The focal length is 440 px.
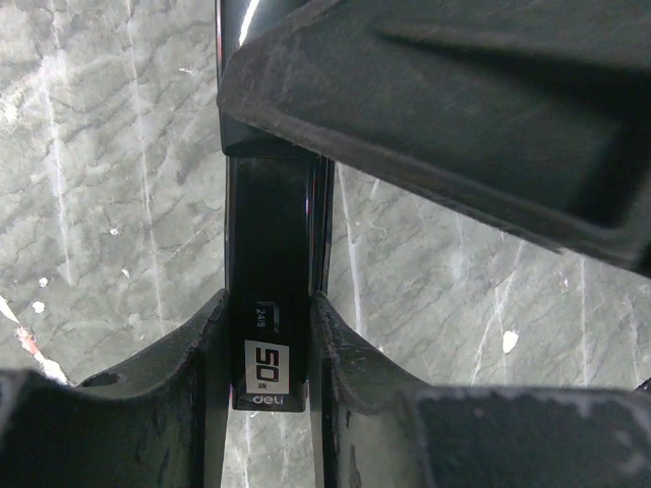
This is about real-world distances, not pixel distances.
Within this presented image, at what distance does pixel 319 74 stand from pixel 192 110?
3.47 inches

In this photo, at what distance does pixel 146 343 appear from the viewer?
0.513 feet

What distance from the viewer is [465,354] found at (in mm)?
209

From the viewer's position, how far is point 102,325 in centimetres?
15.0

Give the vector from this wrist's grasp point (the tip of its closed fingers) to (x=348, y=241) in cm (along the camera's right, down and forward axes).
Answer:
(2.7, -1.9, 3.5)

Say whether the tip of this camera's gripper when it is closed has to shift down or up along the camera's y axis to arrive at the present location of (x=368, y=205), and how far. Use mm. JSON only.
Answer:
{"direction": "up", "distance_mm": 34}

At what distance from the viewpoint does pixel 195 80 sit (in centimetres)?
15.7

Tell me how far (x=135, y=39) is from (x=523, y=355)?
21.9 cm

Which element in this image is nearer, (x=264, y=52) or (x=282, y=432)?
(x=264, y=52)

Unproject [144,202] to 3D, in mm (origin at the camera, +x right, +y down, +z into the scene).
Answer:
(-65, -15, 153)

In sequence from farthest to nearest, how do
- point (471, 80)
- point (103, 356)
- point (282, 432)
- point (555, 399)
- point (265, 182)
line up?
1. point (282, 432)
2. point (103, 356)
3. point (265, 182)
4. point (471, 80)
5. point (555, 399)

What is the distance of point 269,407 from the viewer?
0.128m

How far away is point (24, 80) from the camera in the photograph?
136 millimetres

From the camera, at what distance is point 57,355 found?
0.145 meters

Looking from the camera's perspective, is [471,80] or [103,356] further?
[103,356]

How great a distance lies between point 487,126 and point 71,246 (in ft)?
0.450

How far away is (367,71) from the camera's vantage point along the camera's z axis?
8.0 cm

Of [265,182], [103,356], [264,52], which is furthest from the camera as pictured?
[103,356]

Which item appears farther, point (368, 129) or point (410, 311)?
point (410, 311)

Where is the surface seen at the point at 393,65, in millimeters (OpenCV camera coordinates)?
(12, -31, 78)

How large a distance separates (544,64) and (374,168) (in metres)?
0.029

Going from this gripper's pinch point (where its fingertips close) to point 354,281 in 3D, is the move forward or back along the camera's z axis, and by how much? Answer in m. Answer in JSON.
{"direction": "forward", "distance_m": 0.037}

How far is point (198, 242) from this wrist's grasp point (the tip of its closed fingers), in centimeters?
3.7

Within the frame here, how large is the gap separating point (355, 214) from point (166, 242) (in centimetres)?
7.6

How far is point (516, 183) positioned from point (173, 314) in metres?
0.131

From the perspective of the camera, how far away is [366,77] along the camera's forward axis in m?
0.080

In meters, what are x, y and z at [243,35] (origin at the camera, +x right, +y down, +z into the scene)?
(-0.019, -0.048, 0.100)
